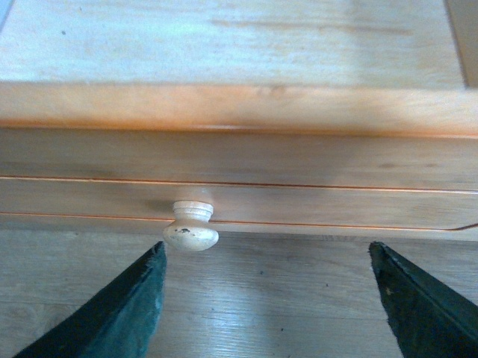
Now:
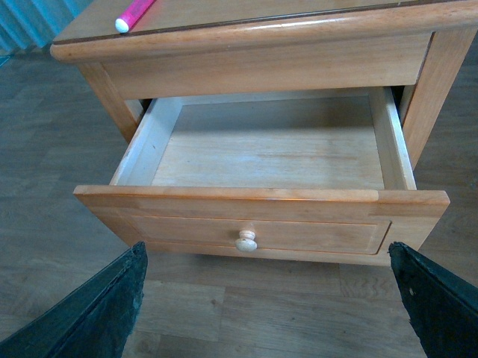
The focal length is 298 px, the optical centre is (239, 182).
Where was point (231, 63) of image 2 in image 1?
out of view
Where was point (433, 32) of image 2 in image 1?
out of view
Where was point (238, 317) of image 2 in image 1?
[191, 276]
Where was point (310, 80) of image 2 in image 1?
out of view
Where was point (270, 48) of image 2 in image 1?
out of view
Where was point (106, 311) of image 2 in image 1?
on the gripper
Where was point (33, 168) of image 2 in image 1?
out of view
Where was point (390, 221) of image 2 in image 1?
out of view
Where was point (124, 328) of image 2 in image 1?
on the gripper
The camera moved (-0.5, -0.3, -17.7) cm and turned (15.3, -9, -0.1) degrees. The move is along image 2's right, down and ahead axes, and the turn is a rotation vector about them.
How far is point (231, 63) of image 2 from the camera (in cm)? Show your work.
In image 1: out of view, so can't triangulate
Depth by eye ≈ 34.4 cm
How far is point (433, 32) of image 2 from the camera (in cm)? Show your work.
In image 1: out of view, so can't triangulate
Depth by eye ≈ 28.4 cm
